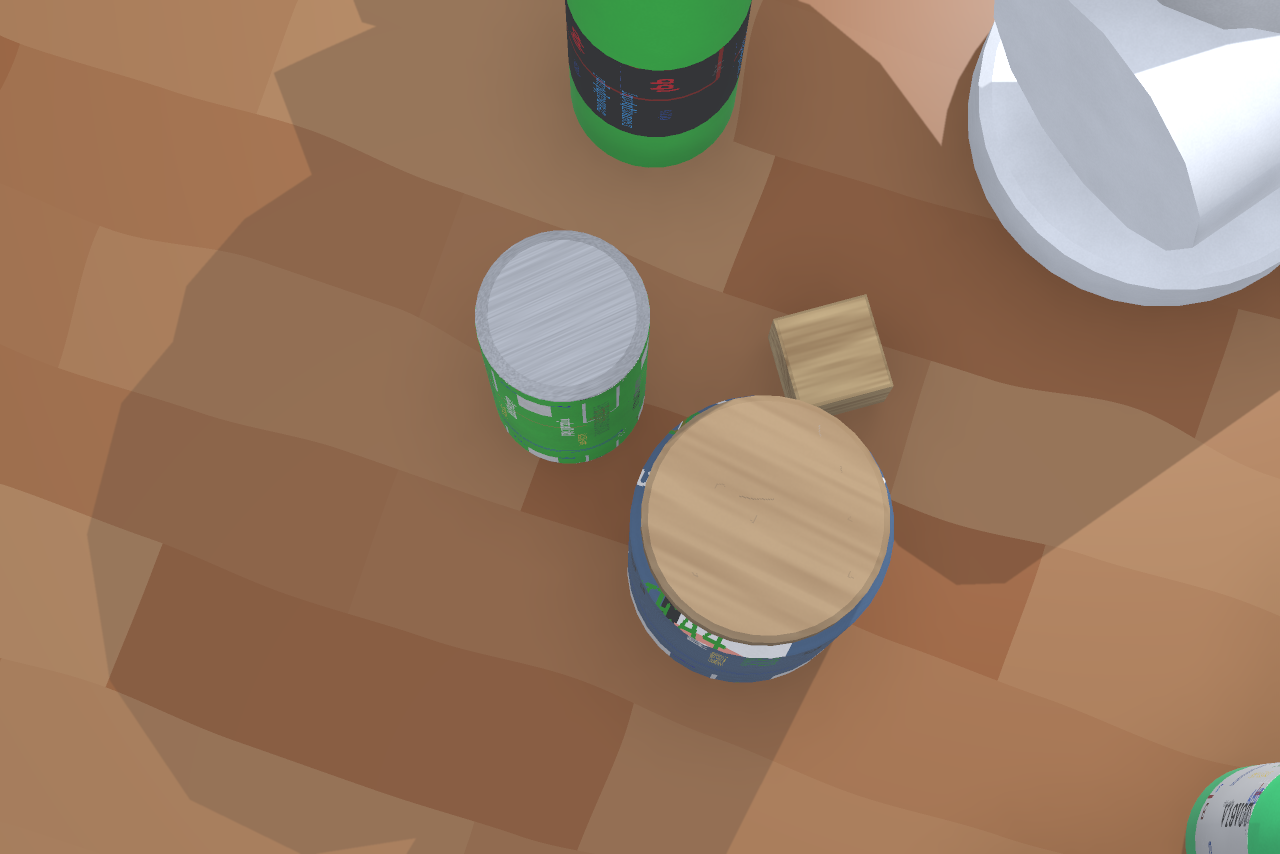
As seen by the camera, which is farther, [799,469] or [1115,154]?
[1115,154]

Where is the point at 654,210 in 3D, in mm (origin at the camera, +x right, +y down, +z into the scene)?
(5, -78, 890)

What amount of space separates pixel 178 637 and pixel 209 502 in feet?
0.158

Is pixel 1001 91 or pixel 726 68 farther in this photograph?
pixel 1001 91

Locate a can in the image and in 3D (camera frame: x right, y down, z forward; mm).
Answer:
(565,344), at (-22, -25, 746)

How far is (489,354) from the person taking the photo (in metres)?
0.748

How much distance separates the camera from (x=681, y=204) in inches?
35.07

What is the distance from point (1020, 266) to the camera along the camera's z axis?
0.889 meters

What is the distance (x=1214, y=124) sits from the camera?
728 mm

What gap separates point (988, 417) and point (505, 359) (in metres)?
0.213

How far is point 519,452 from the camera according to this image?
87.6 cm

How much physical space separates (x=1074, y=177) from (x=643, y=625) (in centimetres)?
21.5

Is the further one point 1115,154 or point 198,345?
point 198,345

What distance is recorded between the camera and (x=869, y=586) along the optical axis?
0.725m

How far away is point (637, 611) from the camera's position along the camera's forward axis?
0.850 meters

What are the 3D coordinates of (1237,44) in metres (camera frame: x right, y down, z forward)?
(0.174, -0.112, 0.724)

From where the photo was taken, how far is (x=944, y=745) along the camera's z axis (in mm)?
861

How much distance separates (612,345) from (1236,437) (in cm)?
25.8
